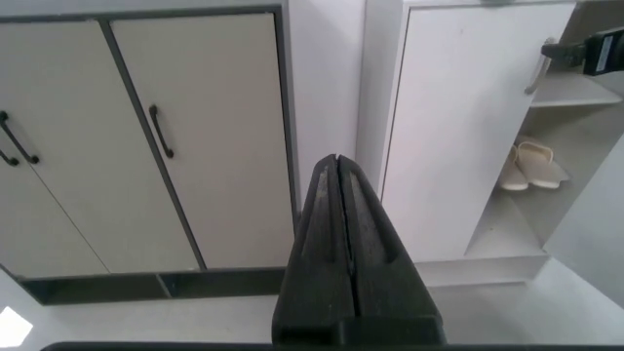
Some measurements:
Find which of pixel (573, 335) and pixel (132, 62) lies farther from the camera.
pixel (573, 335)
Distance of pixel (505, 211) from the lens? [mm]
879 mm
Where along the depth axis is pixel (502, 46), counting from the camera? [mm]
460 mm
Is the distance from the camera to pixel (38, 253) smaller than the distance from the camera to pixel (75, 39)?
nope
